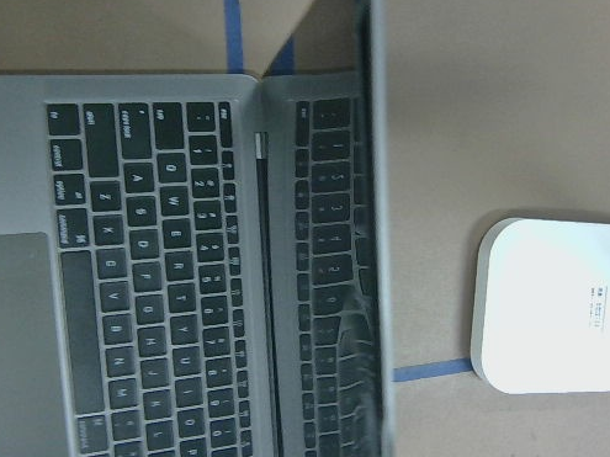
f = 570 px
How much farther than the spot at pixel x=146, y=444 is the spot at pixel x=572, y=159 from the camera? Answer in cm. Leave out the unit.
6.6
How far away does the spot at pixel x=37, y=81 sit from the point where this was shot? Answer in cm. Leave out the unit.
31.2
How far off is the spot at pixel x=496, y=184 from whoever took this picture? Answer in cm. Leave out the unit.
39.6
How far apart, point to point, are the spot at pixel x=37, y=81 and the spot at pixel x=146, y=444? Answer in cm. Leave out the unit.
21.9
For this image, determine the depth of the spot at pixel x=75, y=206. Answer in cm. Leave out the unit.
32.3
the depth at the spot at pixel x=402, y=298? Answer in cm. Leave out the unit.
38.5
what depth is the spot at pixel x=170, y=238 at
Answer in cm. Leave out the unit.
33.7
